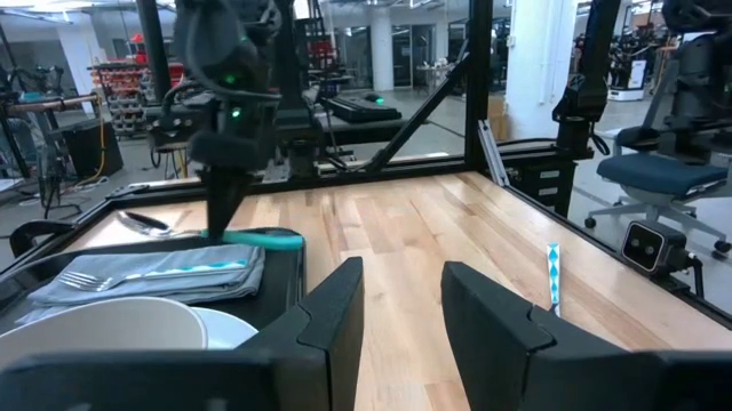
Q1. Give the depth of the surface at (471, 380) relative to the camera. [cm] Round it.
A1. The surface at (471, 380) sits about 8 centimeters away.

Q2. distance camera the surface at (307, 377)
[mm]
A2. I'd estimate 47 millimeters.

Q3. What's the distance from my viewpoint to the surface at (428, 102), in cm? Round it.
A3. It's roughly 74 centimeters from the lens.

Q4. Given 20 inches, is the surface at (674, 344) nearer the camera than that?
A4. Yes

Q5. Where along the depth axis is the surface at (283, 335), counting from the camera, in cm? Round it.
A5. Roughly 6 centimeters.

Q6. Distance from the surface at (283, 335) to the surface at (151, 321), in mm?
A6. About 283 millimeters.

